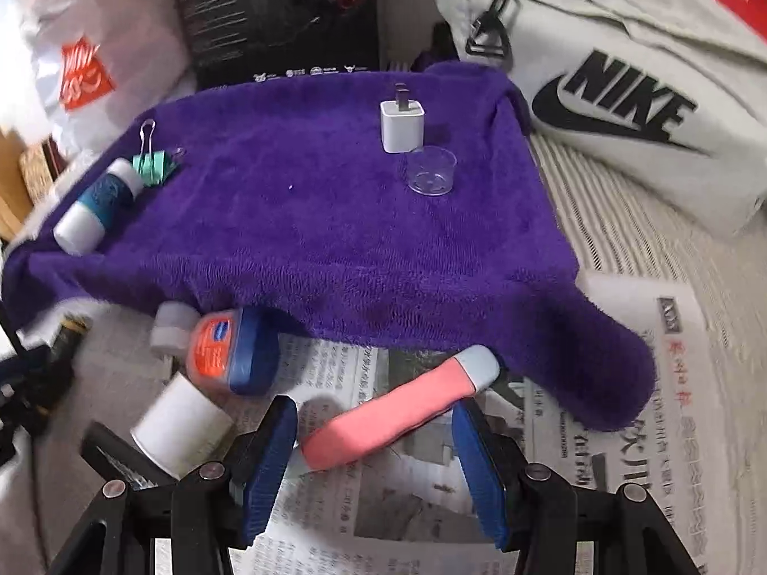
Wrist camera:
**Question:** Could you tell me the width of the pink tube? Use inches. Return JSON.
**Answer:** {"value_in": 0.6}

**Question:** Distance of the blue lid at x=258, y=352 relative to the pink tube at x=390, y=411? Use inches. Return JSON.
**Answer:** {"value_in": 2.1}

